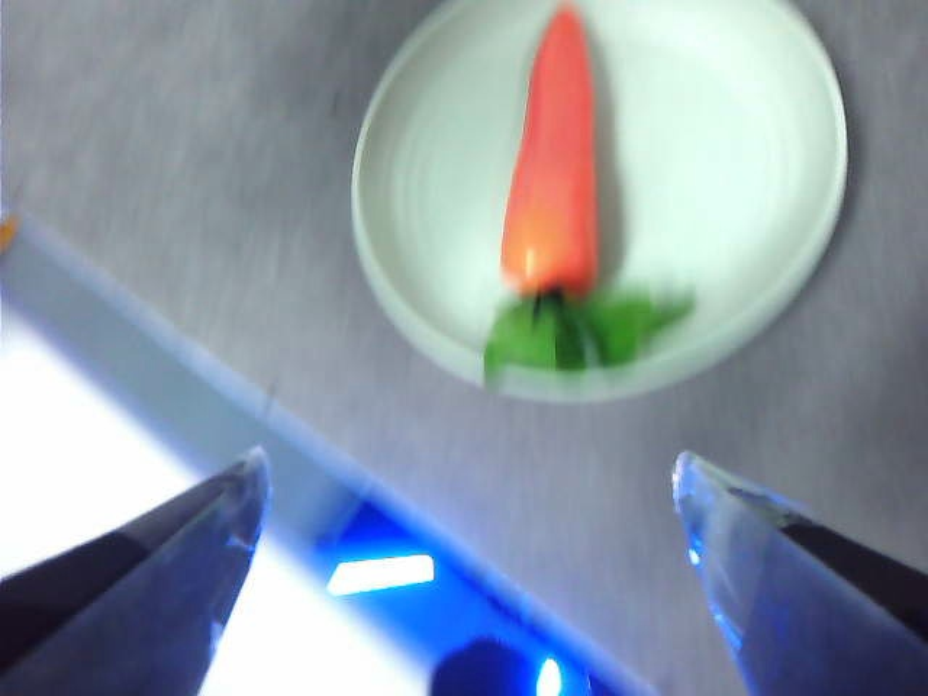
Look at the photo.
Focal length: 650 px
The carrot at column 548, row 235, left or right of the fingertips, and how much? Reply in plain English. Looks like 0.028m right.
How far must the fingertips go to be at the plate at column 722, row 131? Reply in plain English. 0.205m away.
As the gripper's camera sees it, which way, up or down, to aim at the carrot at column 548, row 235? Reply in plain English. Move up in the image.
How far ahead of the fingertips, in the direction they point, is the carrot at column 548, row 235? Reply in plain English. It's 0.131m.
